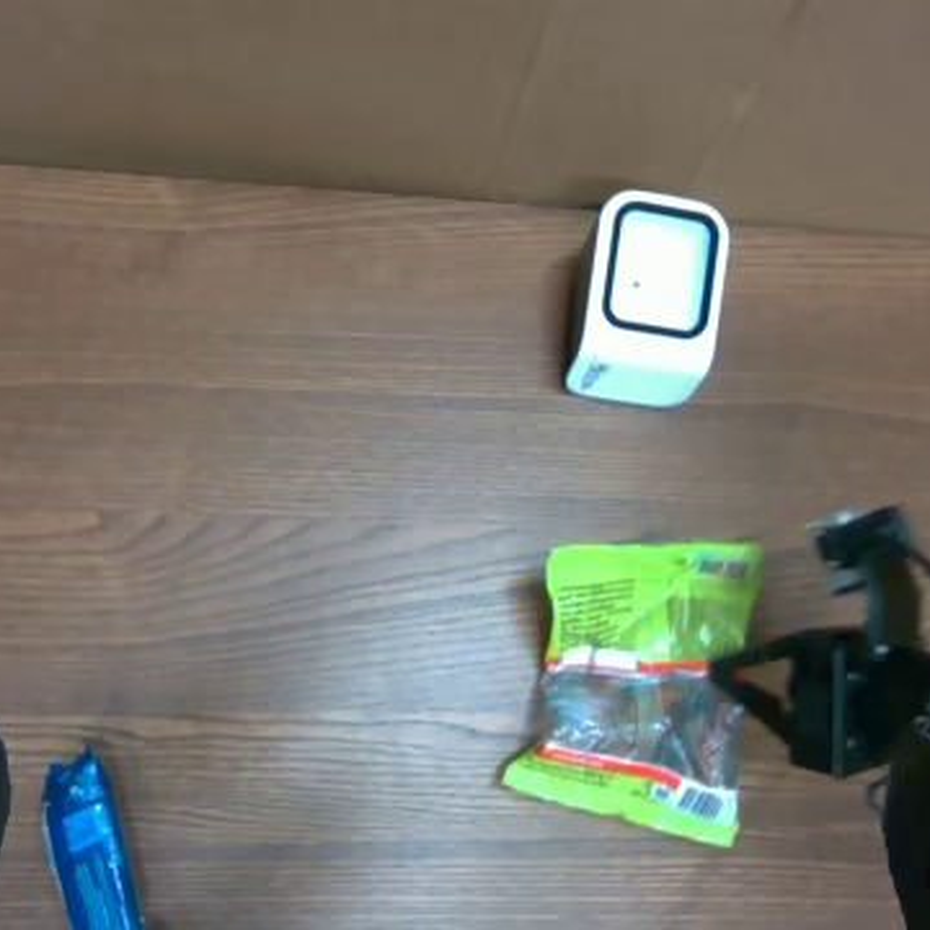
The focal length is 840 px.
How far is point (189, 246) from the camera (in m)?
0.593
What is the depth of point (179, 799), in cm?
48.0
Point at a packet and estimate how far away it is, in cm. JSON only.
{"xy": [631, 760], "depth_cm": 52.0}
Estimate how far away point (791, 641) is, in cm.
44.7
